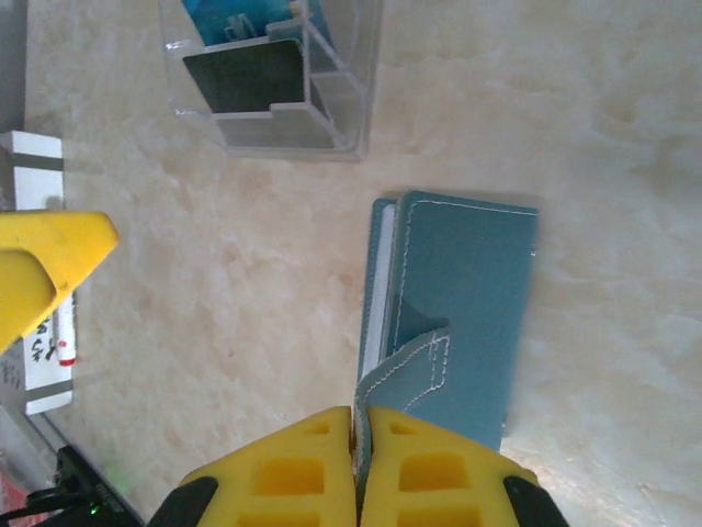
[INFO] more distant: the spot at pixel (621, 316) or the spot at pixel (177, 121): the spot at pixel (177, 121)
[INFO] the spot at pixel (638, 60) z distance from camera: 154 mm
[INFO] the spot at pixel (508, 471) z distance from camera: 64 mm
[INFO] the spot at pixel (444, 219) depth value: 142 mm
[INFO] true distance the spot at pixel (562, 55) to the spot at pixel (621, 316): 104 mm
[INFO] the spot at pixel (444, 219) ↔ the spot at pixel (195, 142) distance: 224 mm
[INFO] less depth (the spot at pixel (562, 55) vs the spot at pixel (195, 142)): the spot at pixel (562, 55)
